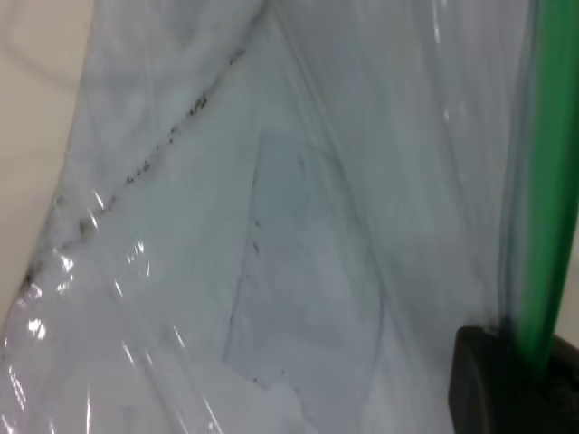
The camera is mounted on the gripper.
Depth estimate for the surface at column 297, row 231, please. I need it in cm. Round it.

24 cm

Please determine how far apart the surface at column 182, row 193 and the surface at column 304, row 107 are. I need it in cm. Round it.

7 cm

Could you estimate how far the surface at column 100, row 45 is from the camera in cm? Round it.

27 cm

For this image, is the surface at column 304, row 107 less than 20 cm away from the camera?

no

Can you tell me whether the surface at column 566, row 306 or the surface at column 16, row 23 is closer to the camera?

the surface at column 566, row 306

